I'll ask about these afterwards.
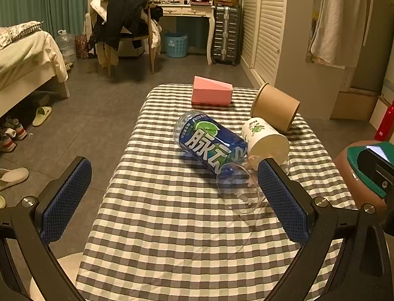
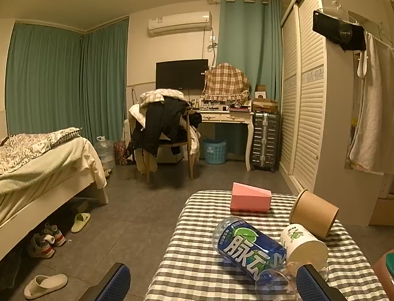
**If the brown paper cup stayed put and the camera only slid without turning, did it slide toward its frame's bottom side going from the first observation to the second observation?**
no

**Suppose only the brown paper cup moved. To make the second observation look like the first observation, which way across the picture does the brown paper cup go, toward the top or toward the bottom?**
toward the top

